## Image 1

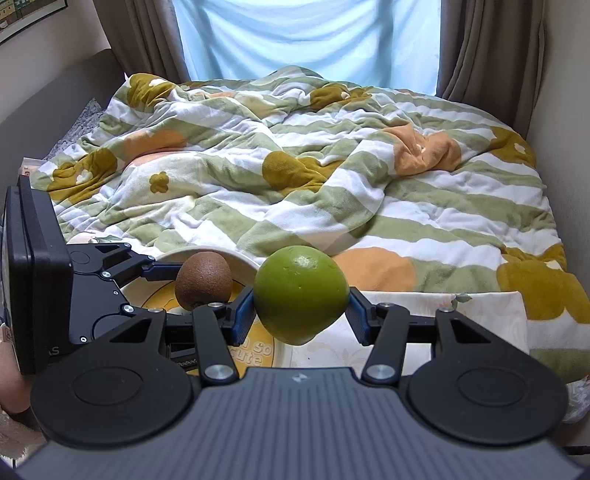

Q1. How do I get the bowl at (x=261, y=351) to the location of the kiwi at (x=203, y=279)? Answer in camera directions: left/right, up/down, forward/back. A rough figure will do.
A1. 46 millimeters to the left, then 64 millimeters up, then 5 millimeters back

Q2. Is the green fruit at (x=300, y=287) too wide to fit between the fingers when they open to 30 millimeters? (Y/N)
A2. Y

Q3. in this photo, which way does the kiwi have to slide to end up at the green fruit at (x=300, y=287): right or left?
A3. Right

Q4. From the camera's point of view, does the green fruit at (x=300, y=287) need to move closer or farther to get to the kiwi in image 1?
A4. Farther

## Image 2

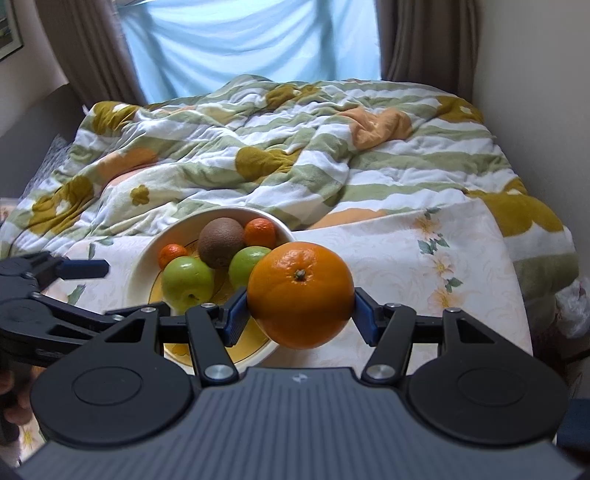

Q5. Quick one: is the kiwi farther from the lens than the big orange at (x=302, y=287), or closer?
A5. Farther

